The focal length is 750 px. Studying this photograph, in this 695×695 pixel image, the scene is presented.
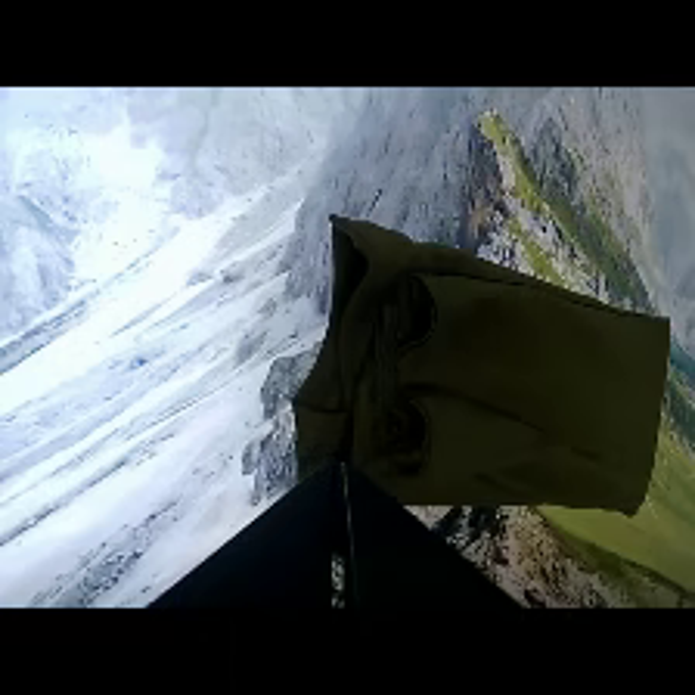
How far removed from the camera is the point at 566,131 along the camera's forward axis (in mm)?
608

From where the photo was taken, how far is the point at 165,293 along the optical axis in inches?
18.13

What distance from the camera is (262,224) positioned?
1.597 ft

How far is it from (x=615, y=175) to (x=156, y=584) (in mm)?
497

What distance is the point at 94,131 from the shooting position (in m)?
0.43

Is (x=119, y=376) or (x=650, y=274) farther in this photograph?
(x=650, y=274)

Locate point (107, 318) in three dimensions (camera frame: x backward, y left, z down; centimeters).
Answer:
(-44.5, 13.0, -2.4)

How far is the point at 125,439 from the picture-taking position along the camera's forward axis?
460 mm

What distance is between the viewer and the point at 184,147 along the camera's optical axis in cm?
45.5

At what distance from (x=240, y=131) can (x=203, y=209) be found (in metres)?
0.06

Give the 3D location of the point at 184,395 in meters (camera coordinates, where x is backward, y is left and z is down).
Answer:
(-0.475, 0.089, 0.023)

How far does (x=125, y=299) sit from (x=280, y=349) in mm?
110

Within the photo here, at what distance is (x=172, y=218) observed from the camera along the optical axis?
457 millimetres

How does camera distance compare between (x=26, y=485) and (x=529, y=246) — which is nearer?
(x=26, y=485)

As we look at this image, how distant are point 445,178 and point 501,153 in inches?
2.28

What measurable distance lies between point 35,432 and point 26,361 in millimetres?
42

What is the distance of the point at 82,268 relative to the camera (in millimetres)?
434

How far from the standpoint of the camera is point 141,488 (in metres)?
0.47

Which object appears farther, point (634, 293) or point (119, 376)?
point (634, 293)

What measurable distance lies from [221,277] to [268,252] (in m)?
0.04

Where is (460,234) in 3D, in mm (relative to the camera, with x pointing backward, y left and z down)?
(-568, -104, -95)
